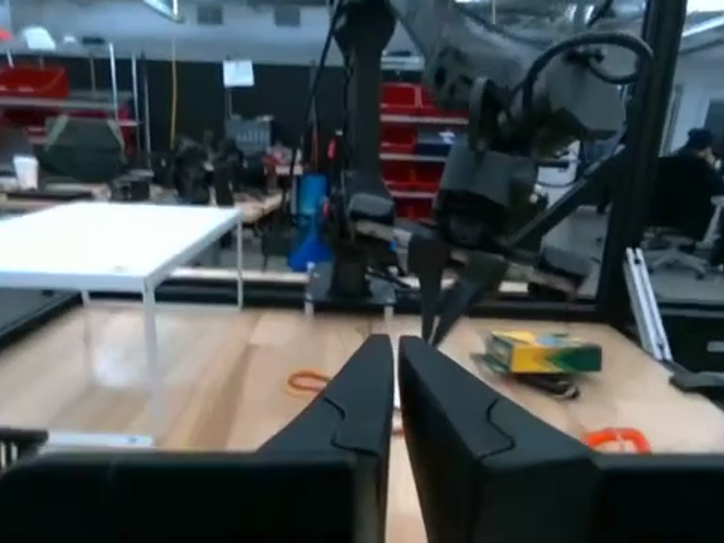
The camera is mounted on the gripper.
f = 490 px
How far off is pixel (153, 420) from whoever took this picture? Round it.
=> approx. 38 centimeters
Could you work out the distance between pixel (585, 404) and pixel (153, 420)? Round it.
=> approx. 38 centimeters
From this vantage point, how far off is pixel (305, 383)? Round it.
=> approx. 47 centimeters
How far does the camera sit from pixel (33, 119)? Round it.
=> approx. 374 centimeters
